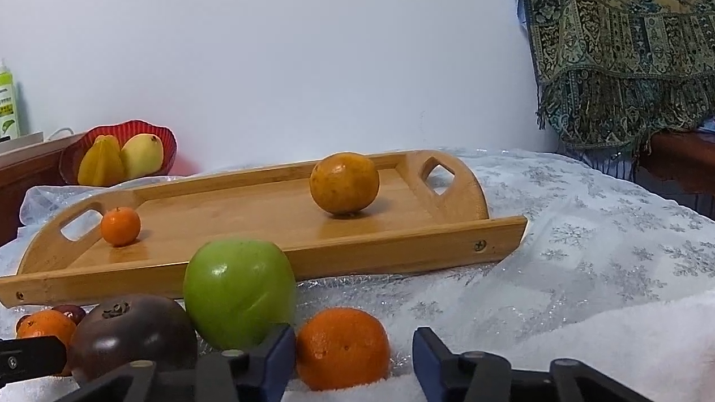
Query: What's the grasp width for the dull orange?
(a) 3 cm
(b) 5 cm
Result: b
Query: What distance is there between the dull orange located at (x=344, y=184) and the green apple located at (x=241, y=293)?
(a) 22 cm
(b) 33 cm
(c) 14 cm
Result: c
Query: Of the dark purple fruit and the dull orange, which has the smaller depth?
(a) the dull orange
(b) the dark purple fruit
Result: b
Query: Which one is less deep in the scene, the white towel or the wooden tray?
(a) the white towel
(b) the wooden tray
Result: a
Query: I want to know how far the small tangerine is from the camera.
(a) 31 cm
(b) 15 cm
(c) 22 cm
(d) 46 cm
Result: a
